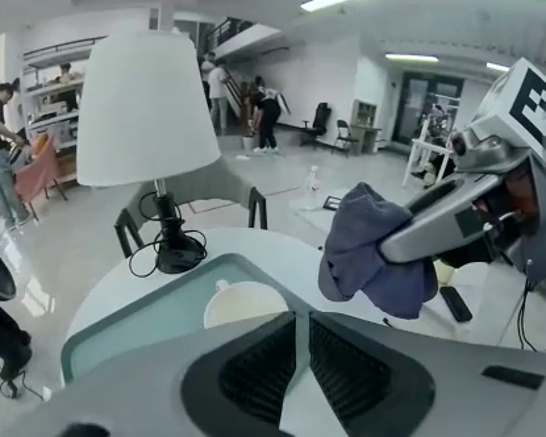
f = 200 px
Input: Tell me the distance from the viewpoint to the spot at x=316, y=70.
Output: Roughly 398.5 centimetres.
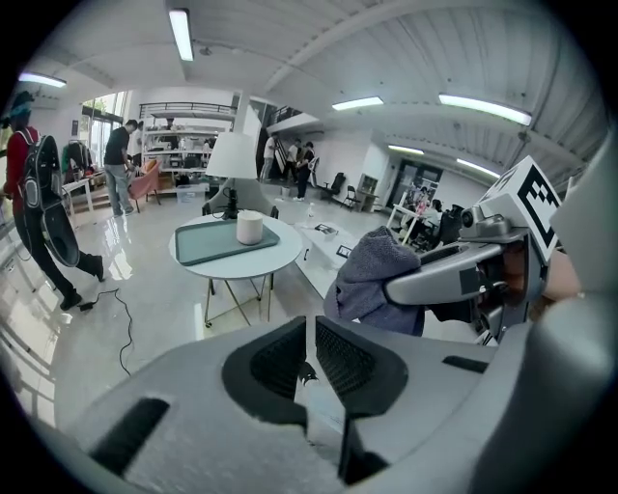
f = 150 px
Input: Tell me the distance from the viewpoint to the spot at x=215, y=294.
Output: Roughly 95.4 centimetres.
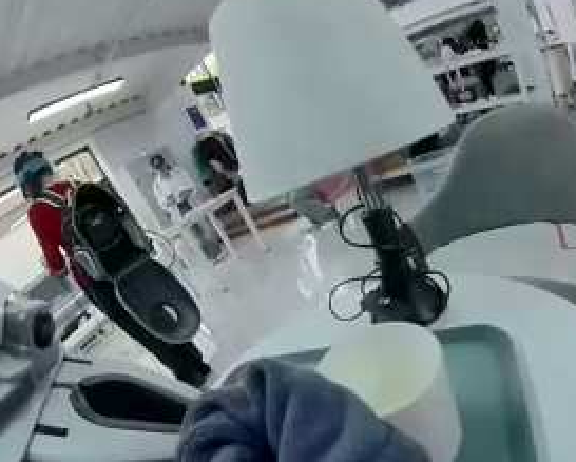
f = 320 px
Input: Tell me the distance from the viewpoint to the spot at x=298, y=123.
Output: Roughly 24.9 centimetres.
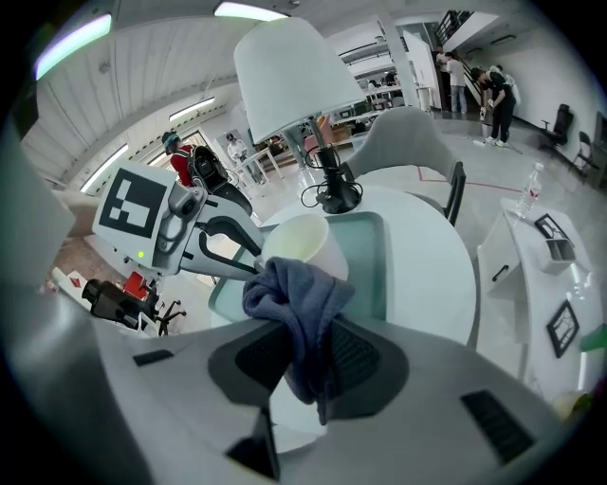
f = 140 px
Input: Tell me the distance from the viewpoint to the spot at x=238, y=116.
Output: Roughly 360.9 centimetres.
